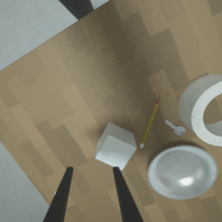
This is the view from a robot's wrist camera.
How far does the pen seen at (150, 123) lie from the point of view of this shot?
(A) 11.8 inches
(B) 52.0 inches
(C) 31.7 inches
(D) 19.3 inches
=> (A) 11.8 inches
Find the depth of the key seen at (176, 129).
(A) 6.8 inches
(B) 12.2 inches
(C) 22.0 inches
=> (B) 12.2 inches
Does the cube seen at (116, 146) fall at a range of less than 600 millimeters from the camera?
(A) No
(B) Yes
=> (B) Yes
